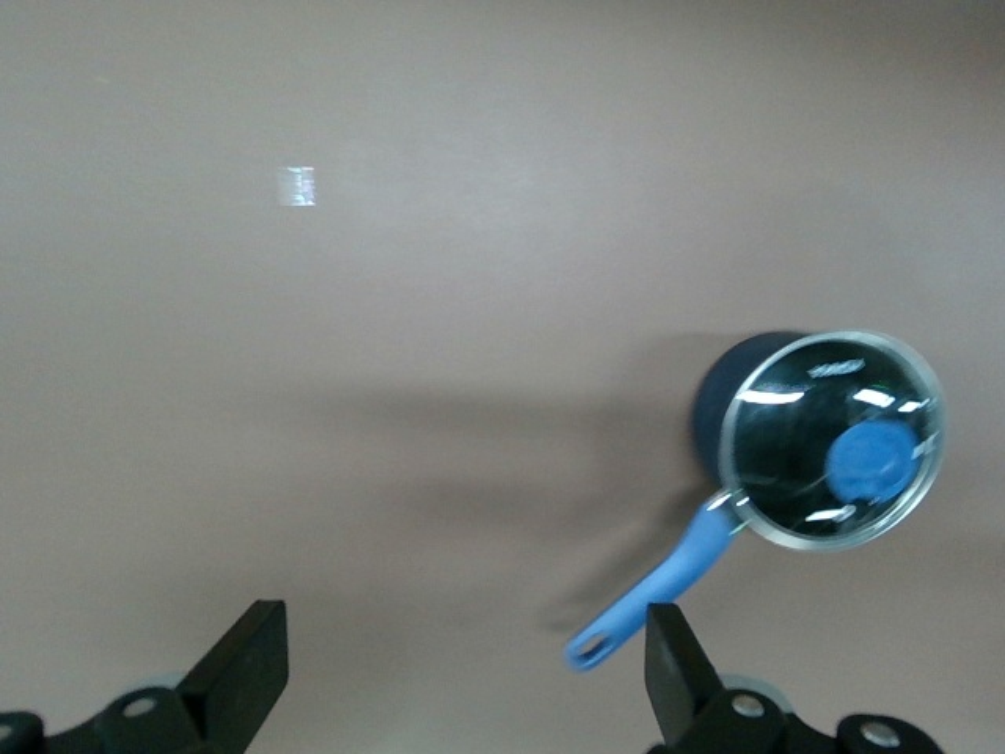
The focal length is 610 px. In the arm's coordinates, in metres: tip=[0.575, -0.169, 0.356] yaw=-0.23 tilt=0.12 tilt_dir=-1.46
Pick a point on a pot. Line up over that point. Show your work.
Pot: pixel (715, 412)
Going straight down, the gripper lands at: (478, 374)
Offset right in the picture ≈ 0.183 m
Offset up in the picture ≈ -0.023 m
Picture right, in the arm's axes = (cos(yaw), sin(yaw)) = (cos(-0.23), sin(-0.23)) = (0.974, -0.228)
Picture up, in the arm's axes = (-sin(yaw), cos(yaw)) = (0.228, 0.974)
Move = offset right × picture right + offset up × picture up = 0.183 × (0.974, -0.228) + (-0.023) × (0.228, 0.974) = (0.173, -0.064) m
Goal = tip + move = (0.575, -0.169) + (0.173, -0.064) = (0.748, -0.233) m
Distance to move = √(0.173² + (-0.064)²) = 0.184 m
Lined up before moving (within 0.02 m)? 0.184 ≥ 0.02, so no
